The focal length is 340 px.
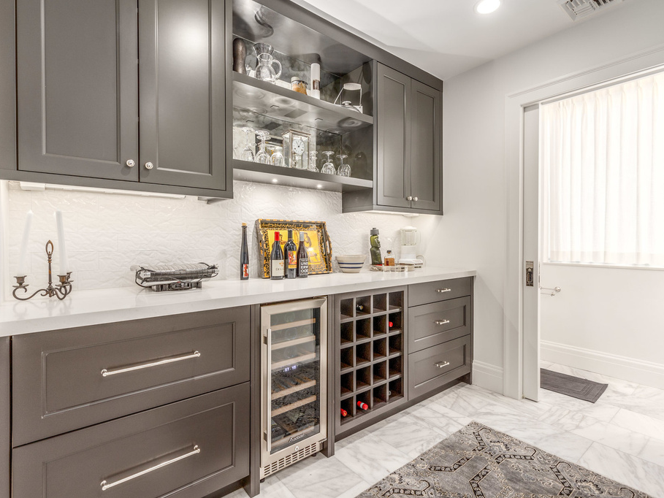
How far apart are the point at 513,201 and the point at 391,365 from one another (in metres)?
1.57

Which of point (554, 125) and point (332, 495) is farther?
point (554, 125)

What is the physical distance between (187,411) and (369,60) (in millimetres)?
2545

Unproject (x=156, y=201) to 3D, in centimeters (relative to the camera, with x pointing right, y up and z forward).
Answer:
(-99, 27, 199)

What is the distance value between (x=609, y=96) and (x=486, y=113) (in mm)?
1281

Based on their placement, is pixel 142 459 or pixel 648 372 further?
pixel 648 372

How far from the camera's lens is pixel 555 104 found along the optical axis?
332 centimetres

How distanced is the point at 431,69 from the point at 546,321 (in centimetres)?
274

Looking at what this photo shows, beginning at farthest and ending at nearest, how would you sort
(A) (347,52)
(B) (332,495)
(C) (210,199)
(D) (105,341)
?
1. (A) (347,52)
2. (C) (210,199)
3. (B) (332,495)
4. (D) (105,341)

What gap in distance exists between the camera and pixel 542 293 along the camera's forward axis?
3.45m

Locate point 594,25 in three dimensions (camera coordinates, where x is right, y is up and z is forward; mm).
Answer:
(1745, 1483, 2191)

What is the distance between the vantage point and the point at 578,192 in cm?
323

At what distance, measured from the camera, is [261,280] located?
7.55ft

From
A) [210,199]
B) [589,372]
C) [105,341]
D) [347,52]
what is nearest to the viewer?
[105,341]

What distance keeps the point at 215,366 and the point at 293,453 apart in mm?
693

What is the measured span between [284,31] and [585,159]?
2965mm

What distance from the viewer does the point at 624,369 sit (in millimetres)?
2916

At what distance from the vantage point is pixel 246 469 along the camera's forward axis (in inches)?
64.0

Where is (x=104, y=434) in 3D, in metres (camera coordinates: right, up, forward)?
(-0.83, -0.68, 1.29)

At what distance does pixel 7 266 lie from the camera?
5.19ft

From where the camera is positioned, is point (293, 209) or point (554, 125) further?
point (554, 125)

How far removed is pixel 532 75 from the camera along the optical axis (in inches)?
99.1

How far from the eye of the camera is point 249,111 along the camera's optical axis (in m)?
2.32
